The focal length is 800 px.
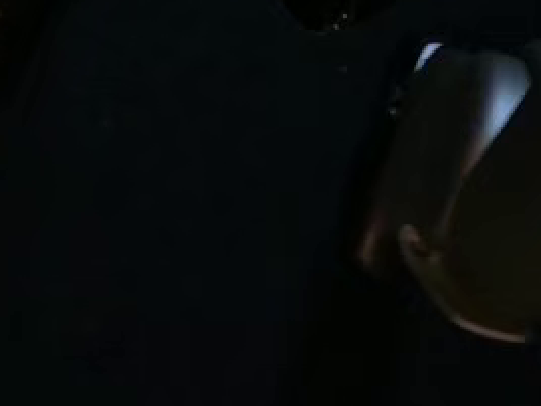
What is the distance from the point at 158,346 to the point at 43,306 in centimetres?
9.4

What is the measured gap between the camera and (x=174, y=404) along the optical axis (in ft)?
1.99

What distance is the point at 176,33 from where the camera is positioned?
0.65 metres

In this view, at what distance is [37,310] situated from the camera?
623 millimetres

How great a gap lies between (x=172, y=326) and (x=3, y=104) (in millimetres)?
227

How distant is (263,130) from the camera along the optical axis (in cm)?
63.4

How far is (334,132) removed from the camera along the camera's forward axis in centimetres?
62.9

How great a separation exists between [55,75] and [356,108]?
0.809 ft

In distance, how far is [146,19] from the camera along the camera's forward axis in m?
0.65

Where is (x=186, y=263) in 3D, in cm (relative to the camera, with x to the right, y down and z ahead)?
(-6.4, 4.5, 62.2)

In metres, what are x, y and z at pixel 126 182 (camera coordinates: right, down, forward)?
(-0.114, -0.017, 0.634)

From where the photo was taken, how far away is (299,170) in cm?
62.8

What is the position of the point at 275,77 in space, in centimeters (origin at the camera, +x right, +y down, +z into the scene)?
(0.4, -10.1, 63.9)

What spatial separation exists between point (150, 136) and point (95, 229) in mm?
84

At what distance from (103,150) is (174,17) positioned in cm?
12.4

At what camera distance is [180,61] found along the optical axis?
645mm

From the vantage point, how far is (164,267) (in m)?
0.62
